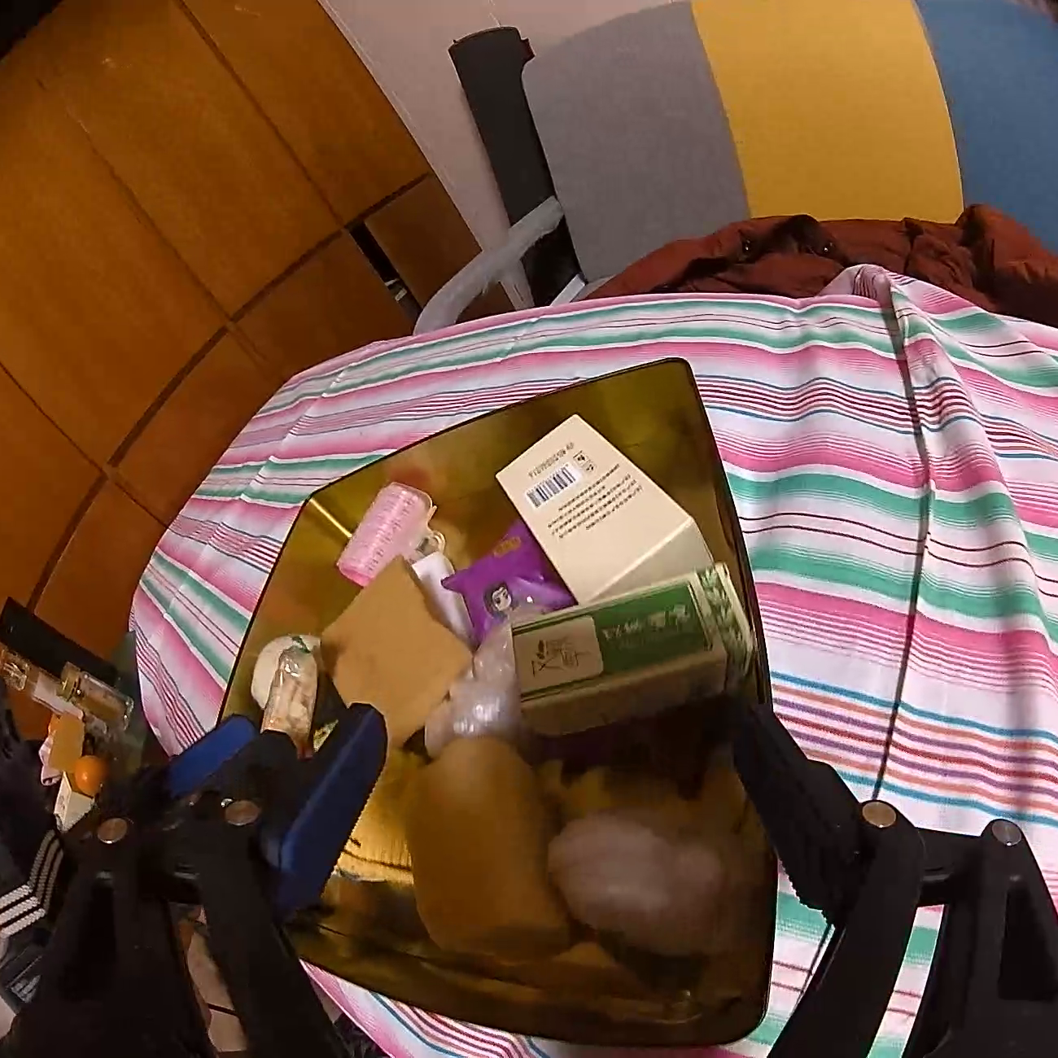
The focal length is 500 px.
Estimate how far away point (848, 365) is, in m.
0.250
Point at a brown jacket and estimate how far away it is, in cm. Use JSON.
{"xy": [729, 255], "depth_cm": 48.3}
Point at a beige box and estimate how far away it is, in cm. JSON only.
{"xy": [607, 526], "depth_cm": 18.8}
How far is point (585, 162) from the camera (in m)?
0.712
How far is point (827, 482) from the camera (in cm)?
21.5
